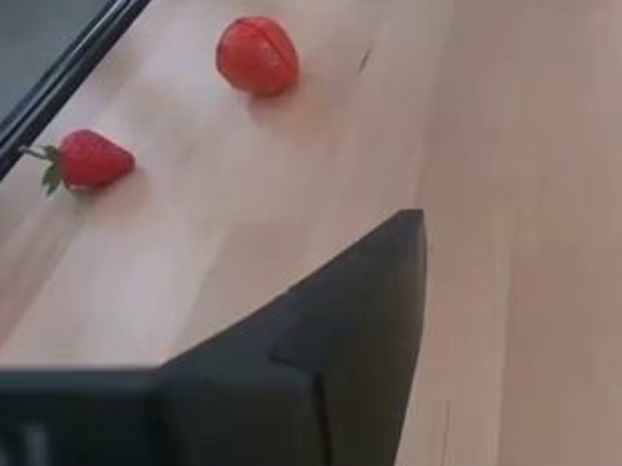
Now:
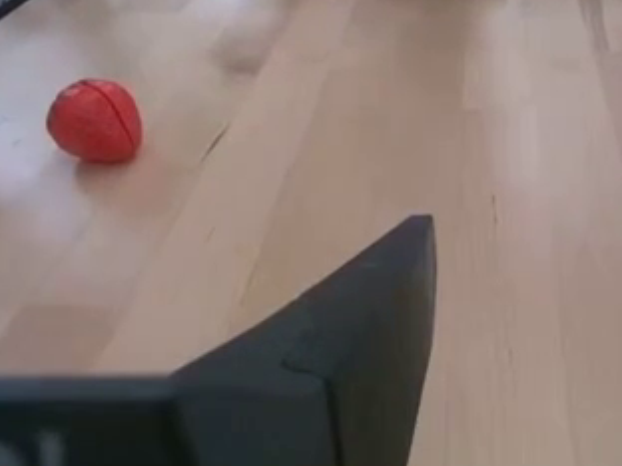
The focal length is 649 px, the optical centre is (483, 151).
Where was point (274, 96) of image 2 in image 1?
[411, 6]
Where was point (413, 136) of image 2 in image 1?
[556, 19]
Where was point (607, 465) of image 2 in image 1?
out of view
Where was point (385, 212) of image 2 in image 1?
[539, 97]
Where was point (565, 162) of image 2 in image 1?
out of view
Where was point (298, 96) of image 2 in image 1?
[434, 2]
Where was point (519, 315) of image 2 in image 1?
out of view
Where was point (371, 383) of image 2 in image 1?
on the gripper
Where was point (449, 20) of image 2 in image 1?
out of view
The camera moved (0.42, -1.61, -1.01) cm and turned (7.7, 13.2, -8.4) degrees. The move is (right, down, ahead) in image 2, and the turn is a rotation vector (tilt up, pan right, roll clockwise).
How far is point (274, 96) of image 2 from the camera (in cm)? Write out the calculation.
Same point in image 1: (411, 6)
Lens distortion: small
Without the rotation = (411, 6) rotated by (-7.7, -13.2, 8.4) degrees = (273, 70)
Disparity in y = 70 - 96 = -26 px
Pixels from centre = 70 - 151 = -81 px
Depth = (focal length * move down - pixels from centre * move ahead) / disparity = (649 * (-1.61) - (-81) * (-1.01)) / (-26) = (-1044.89 - 81.81) / (-26) = -1126.7 / (-26) = 43.3 cm
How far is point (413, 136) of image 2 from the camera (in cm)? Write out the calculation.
Same point in image 1: (556, 19)
Lens distortion: small
Without the rotation = (556, 19) rotated by (-7.7, -13.2, 8.4) degrees = (418, 109)
Disparity in y = 109 - 136 = -27 px
Pixels from centre = 109 - 151 = -42 px
Depth = (focal length * move down - pixels from centre * move ahead) / disparity = (649 * (-1.61) - (-42) * (-1.01)) / (-27) = (-1044.89 - 42.42) / (-27) = -1087.31 / (-27) = 40.3 cm
